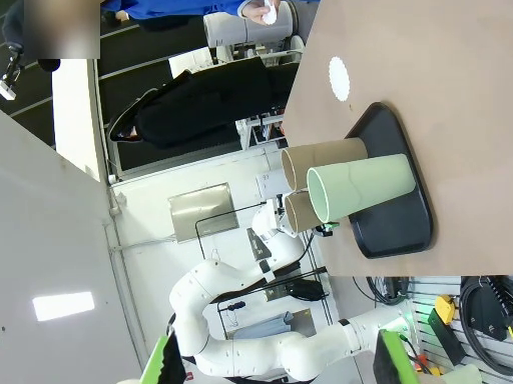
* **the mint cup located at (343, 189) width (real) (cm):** 7.0
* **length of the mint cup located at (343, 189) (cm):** 16.6
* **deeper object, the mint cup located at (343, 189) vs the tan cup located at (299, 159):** tan cup
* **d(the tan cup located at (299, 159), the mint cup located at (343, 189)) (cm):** 16.9
